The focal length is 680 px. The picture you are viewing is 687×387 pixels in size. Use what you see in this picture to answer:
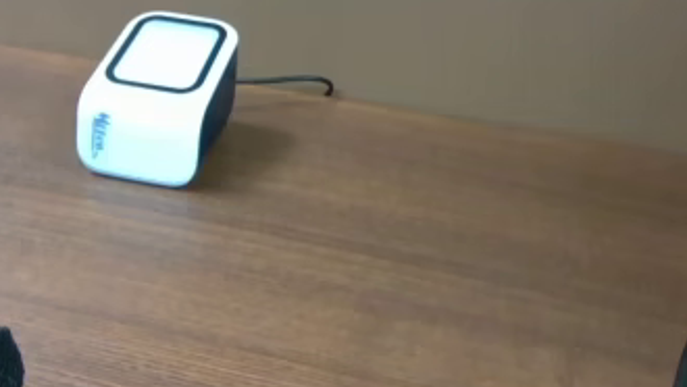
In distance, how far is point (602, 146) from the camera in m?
0.601

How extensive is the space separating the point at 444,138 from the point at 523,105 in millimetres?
89

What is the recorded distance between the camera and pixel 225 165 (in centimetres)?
50.9

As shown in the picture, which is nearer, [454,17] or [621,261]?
[621,261]

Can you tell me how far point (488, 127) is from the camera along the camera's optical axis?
612 millimetres

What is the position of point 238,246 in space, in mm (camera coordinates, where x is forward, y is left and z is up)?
(426, 65, -32)

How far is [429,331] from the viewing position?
0.381 m

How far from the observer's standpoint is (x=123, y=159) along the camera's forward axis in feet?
1.535

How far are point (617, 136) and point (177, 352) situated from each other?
1.454 ft

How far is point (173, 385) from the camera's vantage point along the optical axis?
330 millimetres

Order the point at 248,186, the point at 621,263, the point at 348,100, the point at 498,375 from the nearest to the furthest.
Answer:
the point at 498,375, the point at 621,263, the point at 248,186, the point at 348,100

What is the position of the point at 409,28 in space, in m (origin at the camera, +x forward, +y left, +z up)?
(0.593, -0.059, 0.148)

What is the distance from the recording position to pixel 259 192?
483mm

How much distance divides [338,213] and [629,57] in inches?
11.84

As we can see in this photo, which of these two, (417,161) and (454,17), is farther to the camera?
(454,17)

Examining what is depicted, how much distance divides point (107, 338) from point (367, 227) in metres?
0.180

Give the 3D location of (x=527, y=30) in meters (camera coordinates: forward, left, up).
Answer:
(0.575, -0.161, 0.142)

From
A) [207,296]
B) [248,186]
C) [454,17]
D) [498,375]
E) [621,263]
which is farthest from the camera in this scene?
[454,17]

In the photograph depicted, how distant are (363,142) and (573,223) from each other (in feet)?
0.586

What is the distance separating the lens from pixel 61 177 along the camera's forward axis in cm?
47.4

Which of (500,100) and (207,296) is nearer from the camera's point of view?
(207,296)

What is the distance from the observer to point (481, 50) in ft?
1.943

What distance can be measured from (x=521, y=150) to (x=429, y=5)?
149 mm
